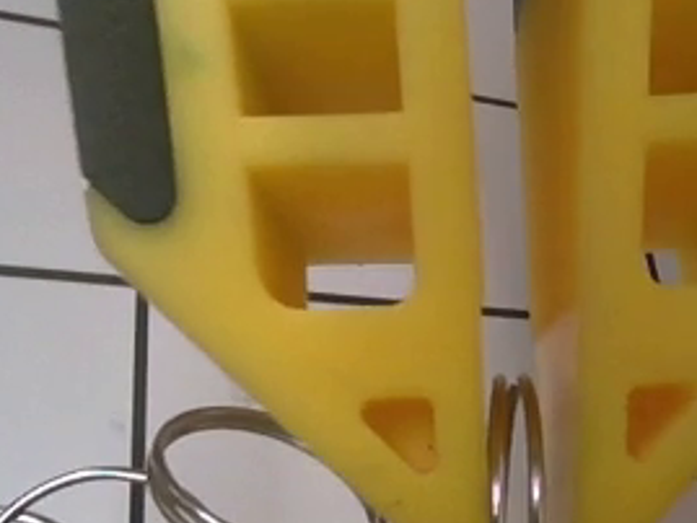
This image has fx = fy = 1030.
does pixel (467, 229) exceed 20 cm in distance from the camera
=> nope
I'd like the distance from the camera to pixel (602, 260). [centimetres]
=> 6.9
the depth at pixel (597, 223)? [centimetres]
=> 6.8
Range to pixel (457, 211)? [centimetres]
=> 6.9
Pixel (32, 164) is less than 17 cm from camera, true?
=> nope
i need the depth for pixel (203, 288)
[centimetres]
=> 7.1
